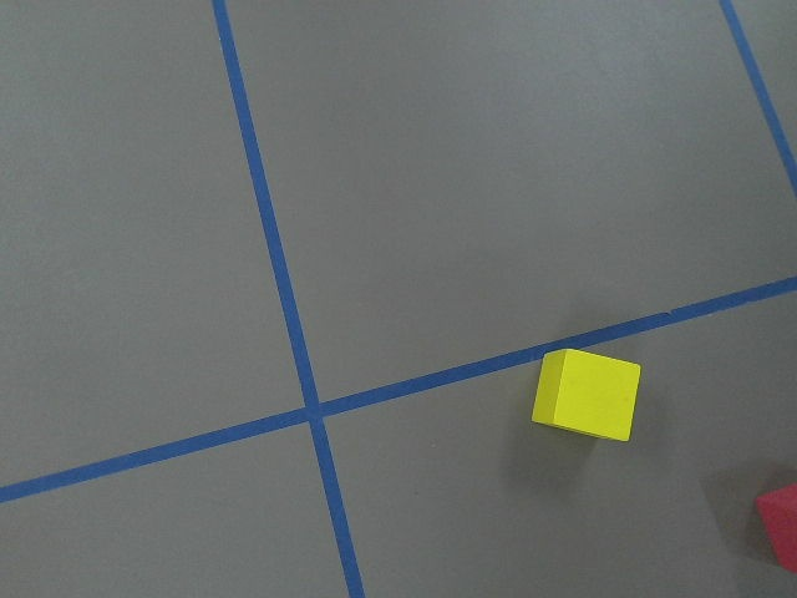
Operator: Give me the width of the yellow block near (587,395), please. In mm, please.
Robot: 63 millimeters
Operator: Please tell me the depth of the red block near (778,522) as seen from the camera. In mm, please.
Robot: 389 millimeters
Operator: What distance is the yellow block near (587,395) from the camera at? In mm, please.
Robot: 364 millimeters
